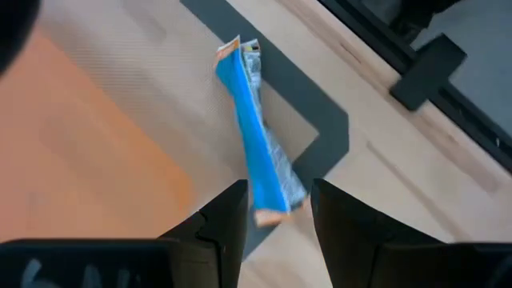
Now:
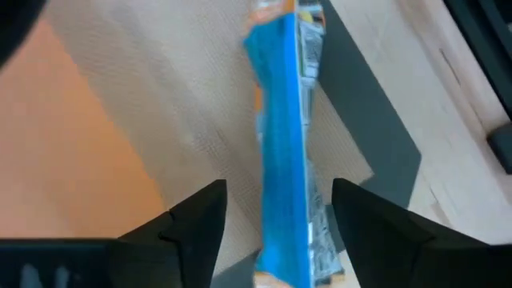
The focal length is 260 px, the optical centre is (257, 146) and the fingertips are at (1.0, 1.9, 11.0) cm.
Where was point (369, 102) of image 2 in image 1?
[302, 87]
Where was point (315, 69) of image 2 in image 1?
[258, 76]
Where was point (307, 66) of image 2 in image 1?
[251, 75]
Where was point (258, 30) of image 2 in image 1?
[221, 63]
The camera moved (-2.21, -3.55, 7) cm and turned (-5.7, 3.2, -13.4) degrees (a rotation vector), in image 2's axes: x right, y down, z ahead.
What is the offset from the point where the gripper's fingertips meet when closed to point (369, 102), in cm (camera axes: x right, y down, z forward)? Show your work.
In image 1: (302, 87)
Lens distortion: small
With the camera's turn undone = (302, 87) rotated by (5.7, -3.2, 13.4) degrees = (304, 71)
Shift in x = 304 - 369 = -65 px
Pixels from centre = 304 - 257 = 47 px
Depth = (focal length * move right - pixels from centre * move ahead) / shift = (260 * (-2.21) - 47 * 7) / (-65) = (-574.6 - 329) / (-65) = -903.6 / (-65) = 13.9 cm
Right of the camera = (x - centre x) * depth / focal length = (369 - 257) * 13.9 / 260 = 6.0 cm
Down from the camera = (y - centre y) * depth / focal length = (102 - 146) * 13.9 / 260 = -2.4 cm
Offset = (right, down, depth) - fingertips = (6.0, -2.4, 13.9) - (1.0, 1.9, 11.0) = (5.0, -4.3, 2.9) cm
Would the fingertips close on that exact spot? no
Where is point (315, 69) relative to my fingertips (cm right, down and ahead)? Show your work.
In image 1: (258, 76)
Lens distortion: small
With the camera's turn undone = (258, 76) rotated by (5.7, -3.2, 13.4) degrees = (263, 48)
Shift in x = 263 - 315 = -52 px
Pixels from centre = 263 - 257 = 6 px
Depth = (focal length * move right - pixels from centre * move ahead) / shift = (260 * (-2.21) - 6 * 7) / (-52) = (-574.6 - 42) / (-52) = -616.6 / (-52) = 11.9 cm
Right of the camera = (x - centre x) * depth / focal length = (315 - 257) * 11.9 / 260 = 2.7 cm
Down from the camera = (y - centre y) * depth / focal length = (69 - 146) * 11.9 / 260 = -3.5 cm
Offset = (right, down, depth) - fingertips = (2.7, -3.5, 11.9) - (1.0, 1.9, 11.0) = (1.7, -5.4, 0.9) cm
Would the fingertips close on that exact spot? no
